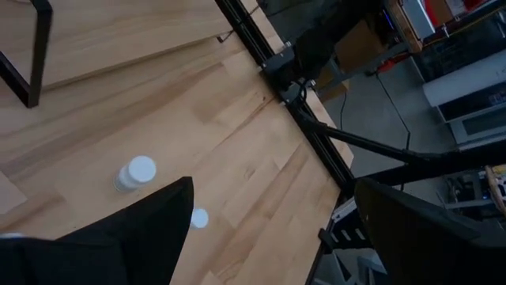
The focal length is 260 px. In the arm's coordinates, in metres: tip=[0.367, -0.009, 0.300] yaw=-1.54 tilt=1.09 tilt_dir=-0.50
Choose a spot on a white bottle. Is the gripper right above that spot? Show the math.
White bottle: pixel (137, 172)
Going straight down, the gripper lands at: (83, 254)
Gap right in the image ~ 0.016 m
Gap up in the image ~ 0.086 m
Image right, in the arm's axes = (cos(yaw), sin(yaw)) = (cos(-1.54), sin(-1.54)) = (0.031, -1.000)
Image up, in the arm's axes = (-sin(yaw), cos(yaw)) = (1.000, 0.031)
Move = gap right * image right + gap up * image up = 0.016 * (0.031, -1.000) + 0.086 * (1.000, 0.031) = (0.086, -0.013) m
New position = tip + move = (0.367, -0.009) + (0.086, -0.013) = (0.453, -0.022) m
Length of the move = sqrt(0.086**2 + (-0.013)**2) = 0.087 m
Lined up (within 0.02 m)? 0.087 >= 0.02, so no
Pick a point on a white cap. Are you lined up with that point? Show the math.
White cap: pixel (199, 214)
Going straight down, the gripper lands at: (83, 254)
Gap right in the image ~ 0.110 m
Gap up in the image ~ 0.053 m
Image right, in the arm's axes = (cos(yaw), sin(yaw)) = (cos(-1.54), sin(-1.54)) = (0.031, -1.000)
Image up, in the arm's axes = (-sin(yaw), cos(yaw)) = (1.000, 0.031)
Move = gap right * image right + gap up * image up = 0.110 * (0.031, -1.000) + 0.053 * (1.000, 0.031) = (0.056, -0.108) m
New position = tip + move = (0.367, -0.009) + (0.056, -0.108) = (0.423, -0.117) m
Length of the move = sqrt(0.056**2 + (-0.108)**2) = 0.122 m
Lined up (within 0.02 m)? 0.122 >= 0.02, so no
